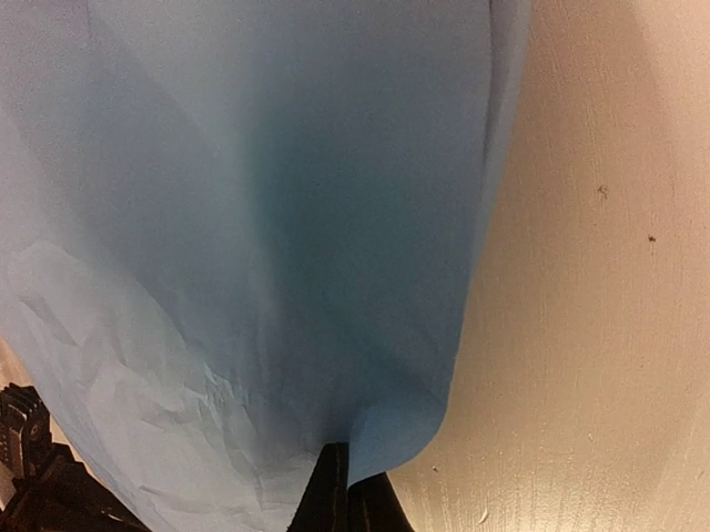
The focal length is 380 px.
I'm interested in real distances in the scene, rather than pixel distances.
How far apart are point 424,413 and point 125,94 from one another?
12.1 centimetres

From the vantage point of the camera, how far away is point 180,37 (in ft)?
0.280

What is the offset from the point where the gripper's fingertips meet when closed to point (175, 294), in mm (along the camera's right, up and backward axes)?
(-54, 43, -14)

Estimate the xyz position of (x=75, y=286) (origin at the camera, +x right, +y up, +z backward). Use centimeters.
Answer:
(-10.8, -0.8, -12.7)

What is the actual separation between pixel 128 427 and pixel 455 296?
0.147 meters

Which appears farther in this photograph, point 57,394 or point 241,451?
point 57,394

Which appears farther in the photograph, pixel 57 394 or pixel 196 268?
pixel 57 394

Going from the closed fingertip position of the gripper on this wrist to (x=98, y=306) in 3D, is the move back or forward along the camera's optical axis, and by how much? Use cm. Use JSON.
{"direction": "forward", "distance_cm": 3.1}

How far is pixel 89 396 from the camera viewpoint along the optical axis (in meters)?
0.142

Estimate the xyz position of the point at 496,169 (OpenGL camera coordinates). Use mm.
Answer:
(27, 18, -64)

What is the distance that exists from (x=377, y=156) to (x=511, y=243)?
0.030m

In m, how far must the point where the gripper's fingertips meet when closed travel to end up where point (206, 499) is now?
0.085

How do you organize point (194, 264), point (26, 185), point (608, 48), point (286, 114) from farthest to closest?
1. point (26, 185)
2. point (194, 264)
3. point (286, 114)
4. point (608, 48)

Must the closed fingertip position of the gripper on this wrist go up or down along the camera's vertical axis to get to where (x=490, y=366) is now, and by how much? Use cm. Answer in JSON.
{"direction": "up", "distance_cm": 3.0}

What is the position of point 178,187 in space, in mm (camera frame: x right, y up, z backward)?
(-46, 22, -96)

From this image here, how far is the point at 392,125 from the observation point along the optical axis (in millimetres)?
69

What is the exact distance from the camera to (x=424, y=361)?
0.079m

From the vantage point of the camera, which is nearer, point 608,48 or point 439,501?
point 608,48

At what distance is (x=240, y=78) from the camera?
0.266 feet

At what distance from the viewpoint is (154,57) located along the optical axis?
3.49 inches

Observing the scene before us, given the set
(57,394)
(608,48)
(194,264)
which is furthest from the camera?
(57,394)

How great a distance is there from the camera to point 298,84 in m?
0.075

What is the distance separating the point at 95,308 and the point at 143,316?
0.097 ft

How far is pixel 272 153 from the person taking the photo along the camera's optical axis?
0.082 metres

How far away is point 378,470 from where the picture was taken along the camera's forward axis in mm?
85

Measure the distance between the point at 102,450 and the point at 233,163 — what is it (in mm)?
167

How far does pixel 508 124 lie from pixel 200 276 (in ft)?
0.280
